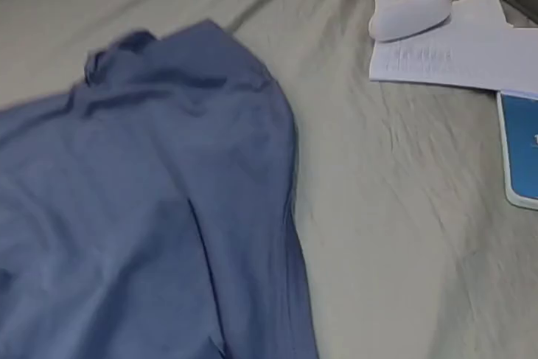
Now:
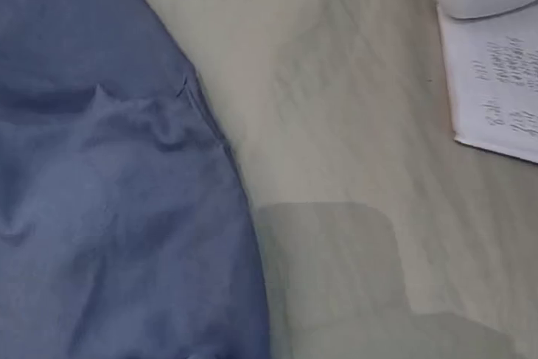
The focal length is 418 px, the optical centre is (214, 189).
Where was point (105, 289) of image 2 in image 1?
[239, 123]
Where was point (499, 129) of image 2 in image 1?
[391, 73]
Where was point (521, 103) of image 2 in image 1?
[405, 65]
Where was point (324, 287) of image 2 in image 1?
[316, 118]
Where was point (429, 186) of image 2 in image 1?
[357, 92]
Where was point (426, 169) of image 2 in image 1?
[356, 88]
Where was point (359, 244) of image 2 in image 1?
[329, 108]
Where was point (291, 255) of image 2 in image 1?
[304, 112]
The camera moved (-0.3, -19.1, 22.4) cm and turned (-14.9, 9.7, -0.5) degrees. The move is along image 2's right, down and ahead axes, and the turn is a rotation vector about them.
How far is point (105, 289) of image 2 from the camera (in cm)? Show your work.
Match in image 1: (239, 123)
Lens distortion: small
Corrected for the turn = (239, 123) rotated by (14.9, -9.7, 0.5) degrees = (168, 3)
Shift in y = 3 − 289 = -286 px
Pixels from centre = 3 − 189 = -186 px
Depth = (focal length × move down − pixels from centre × move ahead) / shift = (418 × (-19.1) − (-186) × 22.4) / (-286) = (-7983.8 − (-4166.4)) / (-286) = -3817.4 / (-286) = 13.3 cm
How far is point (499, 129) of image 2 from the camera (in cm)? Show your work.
Match in image 1: (391, 73)
Lens distortion: too large to triangulate
Depth by eye ≈ 14.9 cm
